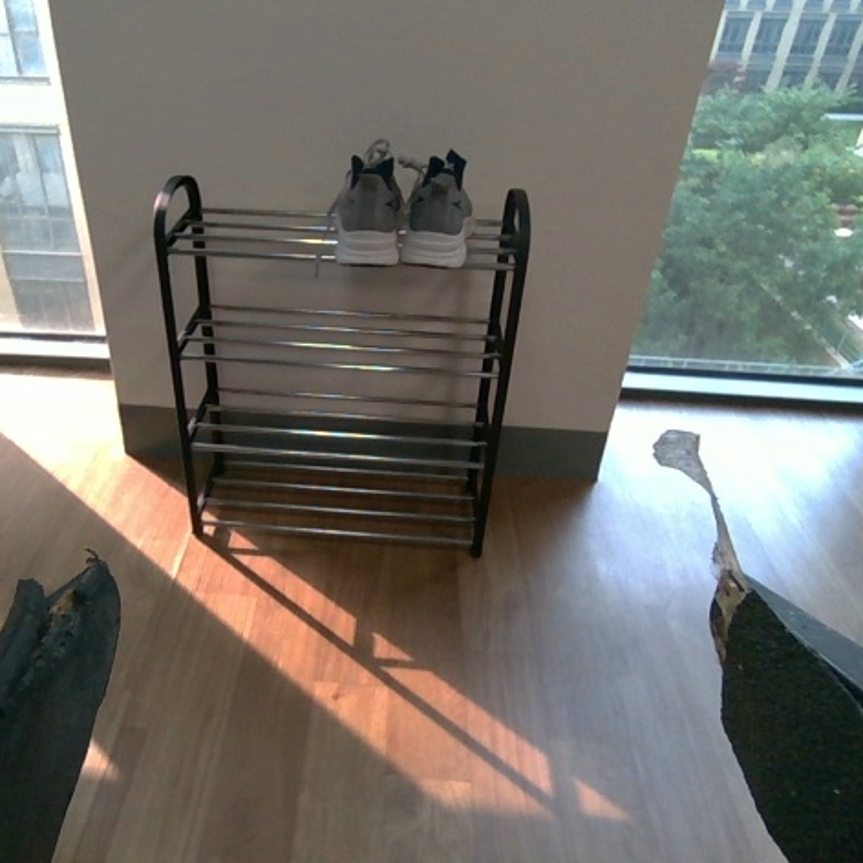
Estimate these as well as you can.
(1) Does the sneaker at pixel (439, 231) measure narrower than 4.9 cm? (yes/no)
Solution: no
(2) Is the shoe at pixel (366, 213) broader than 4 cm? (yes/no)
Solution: yes
